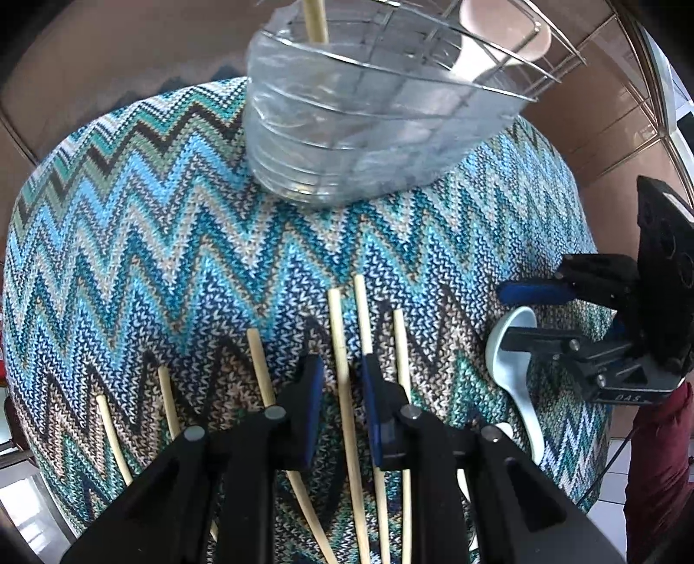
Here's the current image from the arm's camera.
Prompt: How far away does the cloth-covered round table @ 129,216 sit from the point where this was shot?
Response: around 10.9 cm

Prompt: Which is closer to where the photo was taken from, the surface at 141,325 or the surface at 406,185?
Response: the surface at 141,325

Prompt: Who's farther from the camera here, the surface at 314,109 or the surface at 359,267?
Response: the surface at 359,267

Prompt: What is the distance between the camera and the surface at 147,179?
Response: around 11.5 cm

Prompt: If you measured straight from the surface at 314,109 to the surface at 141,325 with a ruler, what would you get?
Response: around 12.1 cm

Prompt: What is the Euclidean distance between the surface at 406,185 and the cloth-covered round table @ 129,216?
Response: around 16.2 cm

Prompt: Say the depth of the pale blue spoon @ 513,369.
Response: around 14.3 cm

